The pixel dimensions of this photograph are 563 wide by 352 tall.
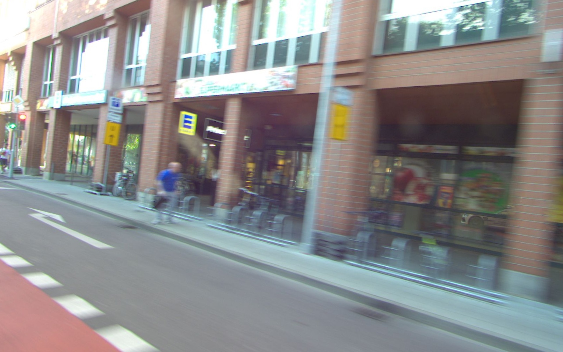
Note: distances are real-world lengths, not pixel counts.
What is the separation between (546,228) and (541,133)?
5.13 feet

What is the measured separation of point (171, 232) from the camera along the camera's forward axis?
819 cm

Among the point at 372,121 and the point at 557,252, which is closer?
the point at 372,121

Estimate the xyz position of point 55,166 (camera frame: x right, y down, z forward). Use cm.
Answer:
(-1200, -49, 1800)

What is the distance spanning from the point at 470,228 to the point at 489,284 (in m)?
7.24

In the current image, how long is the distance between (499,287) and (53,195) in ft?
44.9

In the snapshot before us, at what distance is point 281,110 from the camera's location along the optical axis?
37.4ft

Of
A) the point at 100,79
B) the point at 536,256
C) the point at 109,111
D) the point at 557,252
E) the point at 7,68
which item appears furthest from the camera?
the point at 7,68

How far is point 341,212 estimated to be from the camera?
7.83 meters

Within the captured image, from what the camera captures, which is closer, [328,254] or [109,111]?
[328,254]

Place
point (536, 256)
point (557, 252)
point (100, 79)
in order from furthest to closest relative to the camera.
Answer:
point (100, 79) > point (557, 252) > point (536, 256)

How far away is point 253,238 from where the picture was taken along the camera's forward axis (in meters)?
8.46

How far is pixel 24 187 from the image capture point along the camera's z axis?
553 inches

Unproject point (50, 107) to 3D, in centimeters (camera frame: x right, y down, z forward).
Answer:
(-1213, -348, 1790)

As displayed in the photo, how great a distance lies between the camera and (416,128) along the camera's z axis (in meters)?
11.2

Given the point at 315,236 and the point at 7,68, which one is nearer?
the point at 315,236

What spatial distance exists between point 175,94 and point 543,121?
10462mm

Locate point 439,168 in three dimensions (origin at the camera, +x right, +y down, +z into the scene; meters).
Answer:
(5.97, -0.27, 13.23)

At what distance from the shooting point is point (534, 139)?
611 cm

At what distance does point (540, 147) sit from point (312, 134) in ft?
26.6

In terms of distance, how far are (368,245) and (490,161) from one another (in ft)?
16.0

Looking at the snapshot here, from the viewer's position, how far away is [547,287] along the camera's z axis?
6.97 meters

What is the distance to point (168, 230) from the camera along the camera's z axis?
8.39 metres
